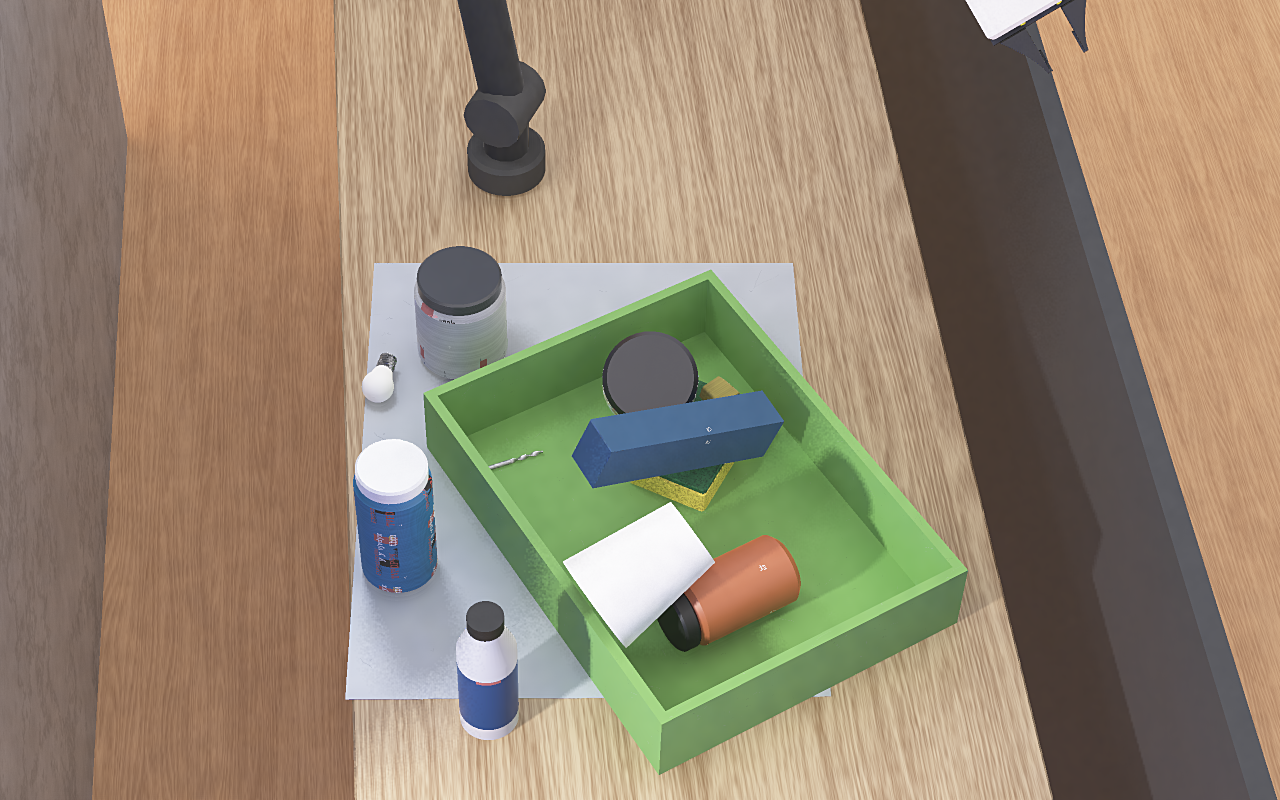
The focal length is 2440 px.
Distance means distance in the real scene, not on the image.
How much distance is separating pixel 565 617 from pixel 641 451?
153mm

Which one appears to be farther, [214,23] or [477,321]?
[214,23]

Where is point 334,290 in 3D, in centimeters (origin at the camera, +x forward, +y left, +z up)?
(349.8, 43.9, 15.7)

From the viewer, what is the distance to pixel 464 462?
6.941 ft

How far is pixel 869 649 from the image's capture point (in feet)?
6.665

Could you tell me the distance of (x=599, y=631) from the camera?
6.499 feet

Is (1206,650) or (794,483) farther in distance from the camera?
(794,483)

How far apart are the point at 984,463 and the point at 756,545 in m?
0.604

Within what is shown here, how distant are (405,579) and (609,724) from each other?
0.715 ft

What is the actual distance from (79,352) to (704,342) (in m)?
1.089

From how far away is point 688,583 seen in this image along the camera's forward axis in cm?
198.7

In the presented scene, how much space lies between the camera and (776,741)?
200.5 centimetres

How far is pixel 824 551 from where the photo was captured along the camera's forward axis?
2.130m

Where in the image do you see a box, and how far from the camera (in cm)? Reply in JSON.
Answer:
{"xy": [676, 438], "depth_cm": 206.1}

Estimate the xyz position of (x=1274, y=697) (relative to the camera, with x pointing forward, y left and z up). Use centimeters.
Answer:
(307.9, -80.2, -37.6)

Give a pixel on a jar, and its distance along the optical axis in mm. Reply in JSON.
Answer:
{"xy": [460, 311], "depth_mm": 2180}

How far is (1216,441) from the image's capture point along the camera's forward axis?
3.352 meters

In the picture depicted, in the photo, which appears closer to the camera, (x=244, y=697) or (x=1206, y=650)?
(x=1206, y=650)

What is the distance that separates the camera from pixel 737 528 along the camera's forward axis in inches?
84.41
